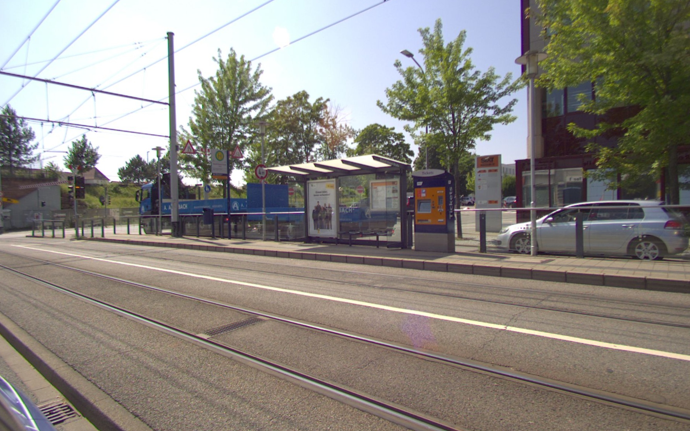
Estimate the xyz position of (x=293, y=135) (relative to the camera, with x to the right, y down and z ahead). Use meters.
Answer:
(-6.82, -10.20, 50.73)

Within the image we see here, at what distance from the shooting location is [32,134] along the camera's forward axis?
46281 mm

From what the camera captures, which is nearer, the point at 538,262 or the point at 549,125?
the point at 538,262

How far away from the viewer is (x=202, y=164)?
2433cm

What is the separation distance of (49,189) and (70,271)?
124 feet

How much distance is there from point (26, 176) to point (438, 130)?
4733 centimetres

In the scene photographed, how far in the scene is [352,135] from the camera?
2046 inches

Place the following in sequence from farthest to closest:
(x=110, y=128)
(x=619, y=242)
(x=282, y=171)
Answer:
(x=110, y=128) > (x=282, y=171) > (x=619, y=242)

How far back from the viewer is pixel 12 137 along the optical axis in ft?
149

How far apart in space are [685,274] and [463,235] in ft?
20.4

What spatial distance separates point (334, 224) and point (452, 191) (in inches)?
164

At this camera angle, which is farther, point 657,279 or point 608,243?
point 608,243

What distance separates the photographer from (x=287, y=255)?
10463mm

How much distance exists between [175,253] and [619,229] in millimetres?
12289

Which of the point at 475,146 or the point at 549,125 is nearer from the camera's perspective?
the point at 475,146

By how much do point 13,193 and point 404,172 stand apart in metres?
48.6

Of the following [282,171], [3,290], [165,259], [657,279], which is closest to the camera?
[657,279]

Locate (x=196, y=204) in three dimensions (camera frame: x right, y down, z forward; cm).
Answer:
(-760, -54, 1958)

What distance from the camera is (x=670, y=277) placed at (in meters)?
5.61

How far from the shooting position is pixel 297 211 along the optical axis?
50.0 feet

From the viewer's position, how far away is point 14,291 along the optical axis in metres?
6.80

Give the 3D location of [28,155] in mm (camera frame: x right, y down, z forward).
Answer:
(-39275, -7282, 46572)

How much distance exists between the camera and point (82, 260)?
11165 mm
